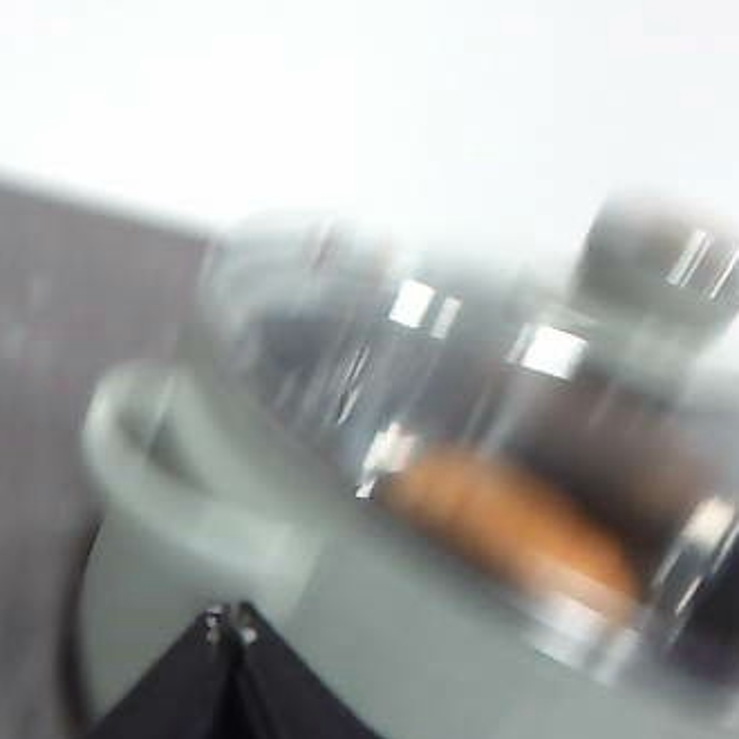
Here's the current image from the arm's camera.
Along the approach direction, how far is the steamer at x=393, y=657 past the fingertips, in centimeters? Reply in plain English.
The fingertips would come level with the steamer at x=393, y=657 after a forward move of 8.4 cm.
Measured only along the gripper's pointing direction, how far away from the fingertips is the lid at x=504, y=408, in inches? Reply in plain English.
In the pointing direction, the distance still to close between the jaws and the lid at x=504, y=408 is 9.2 in.
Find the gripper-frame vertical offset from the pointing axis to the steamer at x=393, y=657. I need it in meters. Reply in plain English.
The TCP, moving up or down in the gripper's own frame to center on the steamer at x=393, y=657, needs to go 0.058 m down.
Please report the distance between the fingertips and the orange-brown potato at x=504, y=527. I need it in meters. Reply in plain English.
Measured from the fingertips, the orange-brown potato at x=504, y=527 is 0.239 m away.
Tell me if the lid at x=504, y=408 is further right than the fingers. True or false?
true
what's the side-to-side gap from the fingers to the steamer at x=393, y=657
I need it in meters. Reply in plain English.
The lateral offset of the steamer at x=393, y=657 from the gripper fingertips is 0.037 m to the right.
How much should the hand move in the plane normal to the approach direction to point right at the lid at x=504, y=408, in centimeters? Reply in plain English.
In the gripper's frame, pointing the fingers straight at the lid at x=504, y=408 calls for a shift of 10.0 cm to the right and 5.0 cm down.
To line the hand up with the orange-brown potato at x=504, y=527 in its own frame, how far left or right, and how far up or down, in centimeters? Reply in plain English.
The sideways and vertical offset from the gripper's axis to the orange-brown potato at x=504, y=527 is 9.5 cm to the right and 8.2 cm down.
